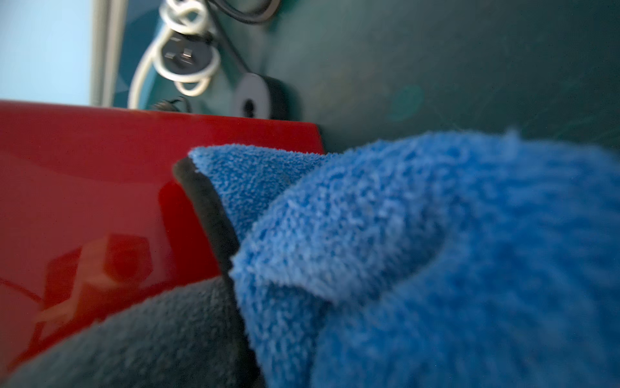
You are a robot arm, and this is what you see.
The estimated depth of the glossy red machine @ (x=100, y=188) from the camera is 0.078 m.
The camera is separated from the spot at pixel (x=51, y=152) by 0.076 m.
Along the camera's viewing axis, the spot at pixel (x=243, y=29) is 0.196 m out.
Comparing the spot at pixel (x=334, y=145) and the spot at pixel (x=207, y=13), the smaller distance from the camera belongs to the spot at pixel (x=334, y=145).
